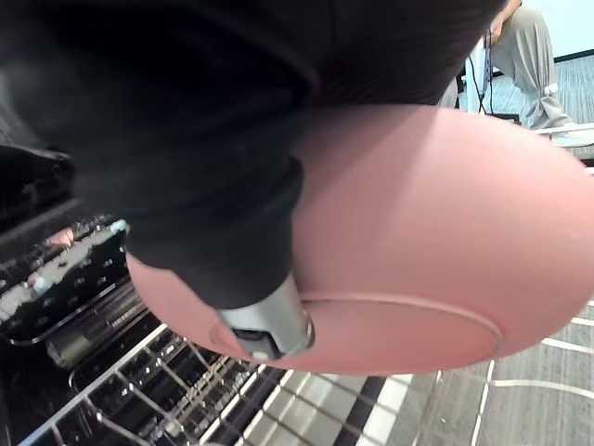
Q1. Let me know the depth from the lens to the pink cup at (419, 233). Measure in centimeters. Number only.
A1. 7.1

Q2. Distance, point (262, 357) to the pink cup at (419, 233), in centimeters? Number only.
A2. 5.4

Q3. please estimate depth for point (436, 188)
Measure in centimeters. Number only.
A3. 7.1

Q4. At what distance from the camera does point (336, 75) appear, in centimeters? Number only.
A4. 5.8

